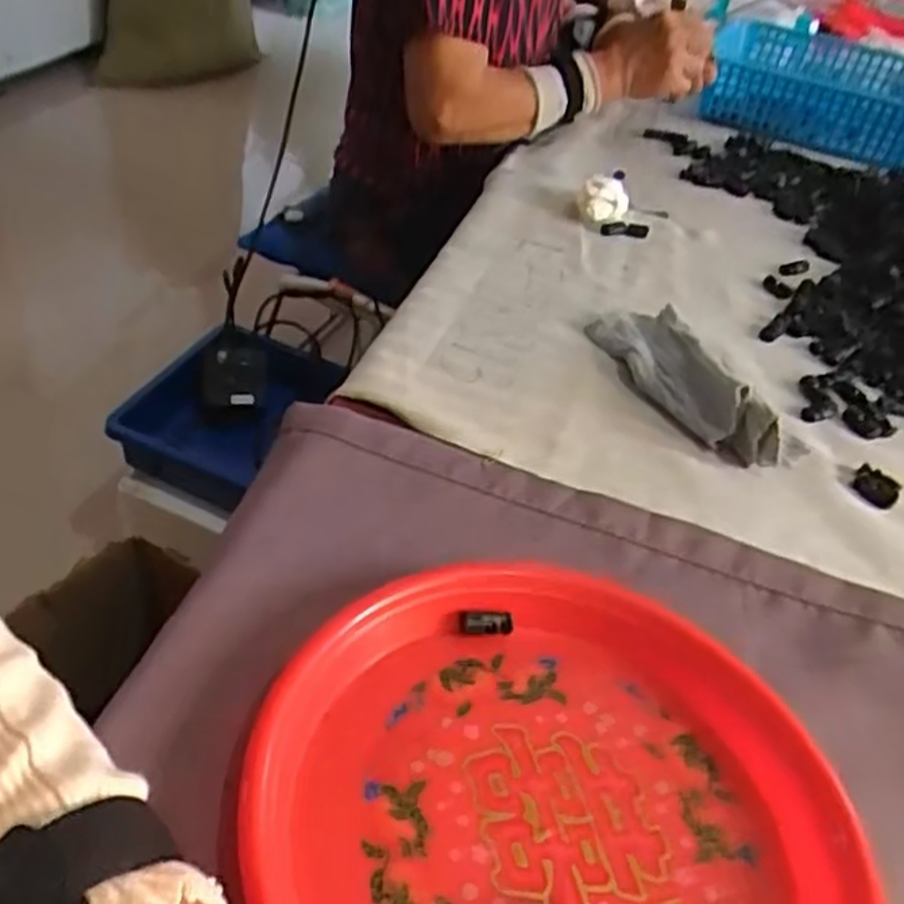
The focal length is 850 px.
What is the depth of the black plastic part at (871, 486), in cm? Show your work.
Endpoints: (851, 472), (897, 502)
Actual size: about 3.6 cm
Size in the image = sqrt((897 - 851)^2 + (502 - 472)^2) = 55 px
Distance = focal length * actual size / size in the image = 850 * 3.6 / 55 = 55.6 cm
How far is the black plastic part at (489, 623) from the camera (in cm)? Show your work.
Endpoints: (458, 623), (513, 623)
Actual size: about 2.9 cm
Size in the image = 513 - 458 = 55 px
Distance = focal length * actual size / size in the image = 850 * 2.9 / 55 = 44.8 cm
